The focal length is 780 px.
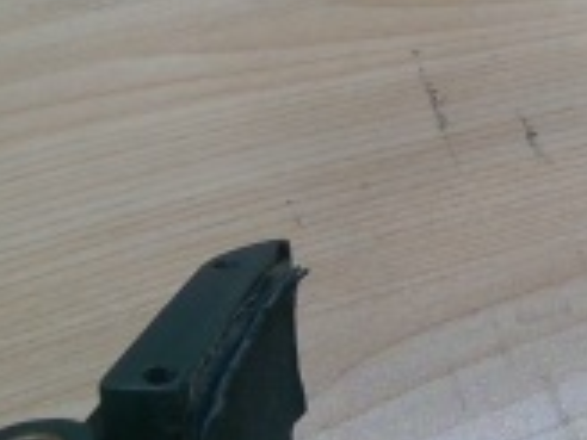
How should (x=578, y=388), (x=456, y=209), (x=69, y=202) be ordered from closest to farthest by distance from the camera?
(x=578, y=388), (x=456, y=209), (x=69, y=202)

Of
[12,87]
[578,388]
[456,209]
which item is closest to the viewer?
[578,388]

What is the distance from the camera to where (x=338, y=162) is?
0.20m

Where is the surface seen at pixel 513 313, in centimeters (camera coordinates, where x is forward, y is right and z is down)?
(17.0, 5.0, 2.1)

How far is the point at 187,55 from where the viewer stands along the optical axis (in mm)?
230

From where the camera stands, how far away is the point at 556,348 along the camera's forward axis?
0.16 metres

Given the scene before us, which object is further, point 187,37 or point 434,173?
point 187,37

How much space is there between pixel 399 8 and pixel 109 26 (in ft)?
0.28

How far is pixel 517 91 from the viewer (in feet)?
0.67

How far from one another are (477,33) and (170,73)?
8.7 cm

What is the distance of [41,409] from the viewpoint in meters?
0.18

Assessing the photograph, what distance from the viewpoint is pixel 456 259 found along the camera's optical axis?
0.592 ft

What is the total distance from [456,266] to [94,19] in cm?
13.3

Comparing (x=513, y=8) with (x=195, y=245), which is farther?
(x=513, y=8)

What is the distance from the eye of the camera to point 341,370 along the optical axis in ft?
0.56

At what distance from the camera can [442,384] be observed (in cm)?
16.5

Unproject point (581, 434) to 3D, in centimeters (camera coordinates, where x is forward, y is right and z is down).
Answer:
(15.3, 6.0, 4.5)

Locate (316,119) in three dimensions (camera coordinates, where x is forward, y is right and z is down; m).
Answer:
(0.210, 0.007, -0.026)

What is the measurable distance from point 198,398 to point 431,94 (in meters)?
0.15

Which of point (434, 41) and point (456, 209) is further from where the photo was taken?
point (434, 41)

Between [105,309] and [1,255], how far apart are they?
32mm

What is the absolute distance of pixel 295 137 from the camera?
0.683ft

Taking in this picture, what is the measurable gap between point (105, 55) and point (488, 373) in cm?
14.1
